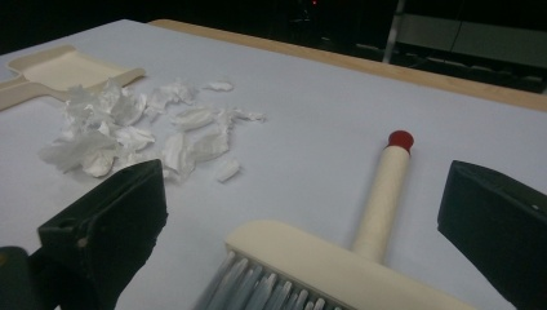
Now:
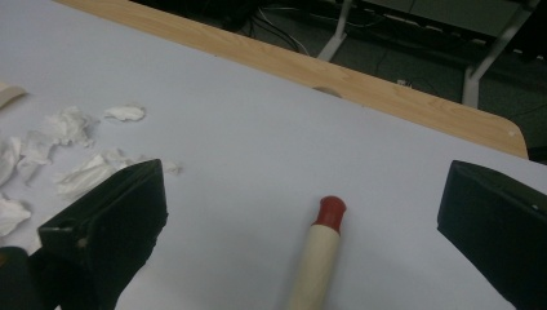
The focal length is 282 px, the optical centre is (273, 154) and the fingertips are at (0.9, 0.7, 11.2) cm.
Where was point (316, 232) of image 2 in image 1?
[389, 150]
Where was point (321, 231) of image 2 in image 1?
[393, 150]
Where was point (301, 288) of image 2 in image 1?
[374, 199]
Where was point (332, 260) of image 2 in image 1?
[404, 172]
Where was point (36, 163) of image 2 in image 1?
[156, 112]
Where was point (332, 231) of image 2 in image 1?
[403, 150]
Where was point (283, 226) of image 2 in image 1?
[356, 156]
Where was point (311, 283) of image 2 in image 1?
[385, 191]
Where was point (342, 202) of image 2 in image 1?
[410, 135]
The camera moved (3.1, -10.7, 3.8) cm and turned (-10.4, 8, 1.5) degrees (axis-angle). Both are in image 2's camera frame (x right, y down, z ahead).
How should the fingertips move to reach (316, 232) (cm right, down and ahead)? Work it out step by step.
Same point in image 1: (389, 150)
Lens distortion: small
Corrected for the turn = (389, 150) rotated by (10.4, -8, -1.5) degrees = (346, 97)
Shift in y = 97 − 232 = -135 px
Pixels from centre = 97 − 154 = -57 px
Depth = (focal length × move down − pixels from centre × move ahead) ÷ shift = (282 × (-10.7) − (-57) × 3.8) ÷ (-135) = (-3017.4 − (-216.6)) ÷ (-135) = -2800.8 ÷ (-135) = 20.7 cm
Right of the camera = (x − centre x) × depth ÷ focal length = (316 − 273) × 20.7 ÷ 282 = 3.2 cm
Down from the camera = (y − centre y) × depth ÷ focal length = (232 − 154) × 20.7 ÷ 282 = 5.7 cm
Offset = (right, down, depth) − fingertips = (3.2, 5.7, 20.7) − (0.9, 0.7, 11.2) = (2.3, 5.0, 9.5) cm
Would closing now pinch that exact spot? no
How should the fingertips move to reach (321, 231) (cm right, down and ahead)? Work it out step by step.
Same point in image 1: (393, 150)
Lens distortion: small
Corrected for the turn = (393, 150) rotated by (10.4, -8, -1.5) degrees = (350, 97)
Shift in y = 97 − 231 = -134 px
Pixels from centre = 97 − 154 = -57 px
Depth = (focal length × move down − pixels from centre × move ahead) ÷ shift = (282 × (-10.7) − (-57) × 3.8) ÷ (-134) = (-3017.4 − (-216.6)) ÷ (-134) = -2800.8 ÷ (-134) = 20.9 cm
Right of the camera = (x − centre x) × depth ÷ focal length = (321 − 273) × 20.9 ÷ 282 = 3.6 cm
Down from the camera = (y − centre y) × depth ÷ focal length = (231 − 154) × 20.9 ÷ 282 = 5.7 cm
Offset = (right, down, depth) − fingertips = (3.6, 5.7, 20.9) − (0.9, 0.7, 11.2) = (2.7, 5.0, 9.7) cm
Would closing now pinch that exact spot? no
